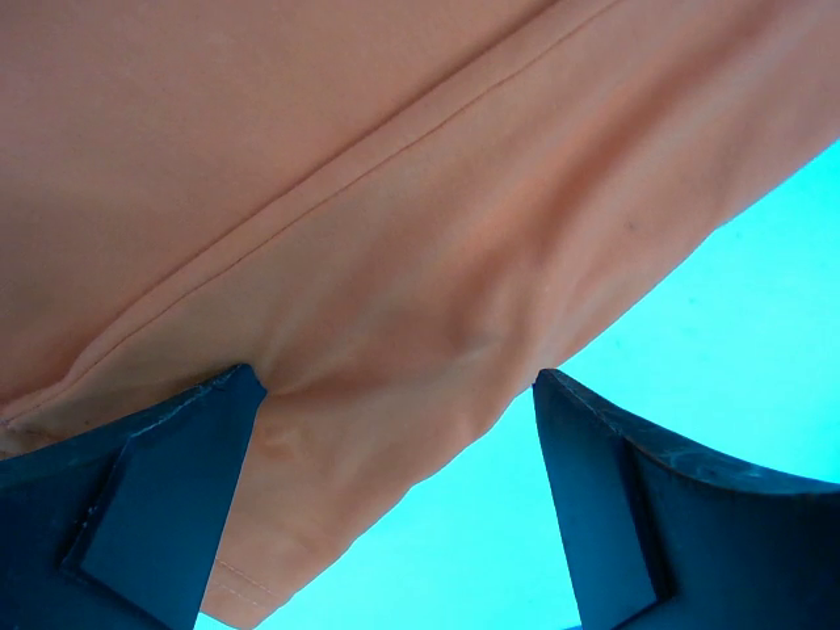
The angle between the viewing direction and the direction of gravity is 37 deg.
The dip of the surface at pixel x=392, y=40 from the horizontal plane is 3 deg.
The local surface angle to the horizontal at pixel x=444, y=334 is 23 deg.
